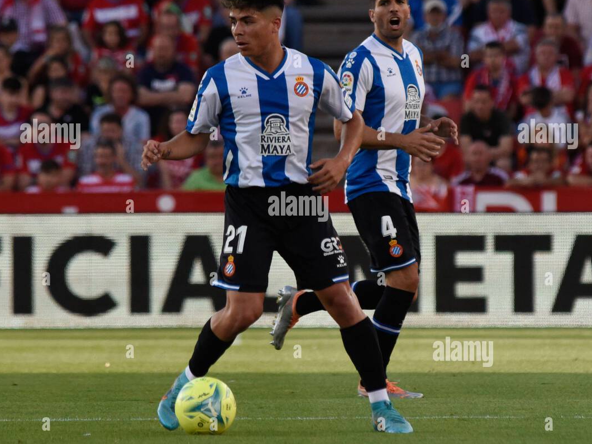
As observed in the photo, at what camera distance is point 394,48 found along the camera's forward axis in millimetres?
7403

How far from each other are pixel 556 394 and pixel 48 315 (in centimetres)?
551

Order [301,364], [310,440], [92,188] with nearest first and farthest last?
[310,440], [301,364], [92,188]

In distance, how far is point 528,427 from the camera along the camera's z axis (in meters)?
6.05

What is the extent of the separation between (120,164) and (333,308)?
308 inches

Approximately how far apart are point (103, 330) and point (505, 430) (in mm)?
6034

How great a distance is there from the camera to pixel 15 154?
554 inches

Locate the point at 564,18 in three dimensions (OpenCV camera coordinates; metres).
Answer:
(3.39, -2.57, 15.26)

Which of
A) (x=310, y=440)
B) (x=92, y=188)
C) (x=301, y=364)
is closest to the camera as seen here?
(x=310, y=440)

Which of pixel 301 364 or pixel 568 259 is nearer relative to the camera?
pixel 301 364

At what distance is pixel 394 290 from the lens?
7.27 m

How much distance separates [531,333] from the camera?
1092 cm

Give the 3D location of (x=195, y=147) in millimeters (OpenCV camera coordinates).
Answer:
(-499, -369, 6012)

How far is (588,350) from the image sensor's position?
978cm

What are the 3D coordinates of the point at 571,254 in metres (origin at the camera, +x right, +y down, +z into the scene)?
(2.56, 0.30, 11.23)

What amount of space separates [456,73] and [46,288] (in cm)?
601

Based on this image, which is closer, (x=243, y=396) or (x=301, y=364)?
(x=243, y=396)

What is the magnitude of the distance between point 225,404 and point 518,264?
587 cm

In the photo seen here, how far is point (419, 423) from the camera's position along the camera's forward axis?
6.19 m

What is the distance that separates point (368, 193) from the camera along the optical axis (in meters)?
7.29

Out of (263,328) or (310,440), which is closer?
(310,440)

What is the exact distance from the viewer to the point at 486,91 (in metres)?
13.7

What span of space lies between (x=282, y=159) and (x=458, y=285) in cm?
563
